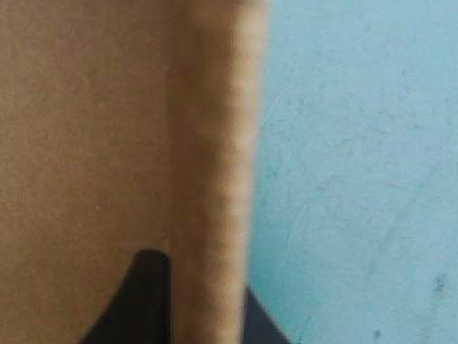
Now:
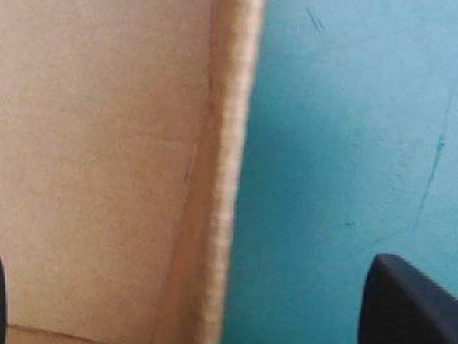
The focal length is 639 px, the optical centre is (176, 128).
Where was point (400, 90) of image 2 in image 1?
[285, 298]
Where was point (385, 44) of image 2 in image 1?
[283, 267]
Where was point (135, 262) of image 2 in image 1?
out of view
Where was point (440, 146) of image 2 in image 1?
[301, 342]
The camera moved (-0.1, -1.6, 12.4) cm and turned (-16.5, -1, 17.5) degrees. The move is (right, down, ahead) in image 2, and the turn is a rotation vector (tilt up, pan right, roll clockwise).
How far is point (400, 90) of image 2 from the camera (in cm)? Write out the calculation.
In image 1: (285, 298)
Lens distortion: small
Corrected for the turn = (285, 298) rotated by (16.5, 1, -17.5) degrees = (311, 72)
Parallax in x = 311 - 400 = -89 px
Pixels from centre = 311 - 176 = 135 px
Depth = (focal length × move right - pixels from centre × move ahead) / parallax = (639 × (-0.1) - 135 × 12.4) / (-89) = (-63.9 - 1674) / (-89) = -1737.9 / (-89) = 19.5 cm
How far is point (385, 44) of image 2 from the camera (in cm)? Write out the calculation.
In image 1: (283, 267)
Lens distortion: small
Corrected for the turn = (283, 267) rotated by (16.5, 1, -17.5) degrees = (302, 44)
Parallax in x = 302 - 385 = -83 px
Pixels from centre = 302 - 176 = 126 px
Depth = (focal length × move right - pixels from centre × move ahead) / parallax = (639 × (-0.1) - 126 × 12.4) / (-83) = (-63.9 - 1562.4) / (-83) = -1626.3 / (-83) = 19.6 cm
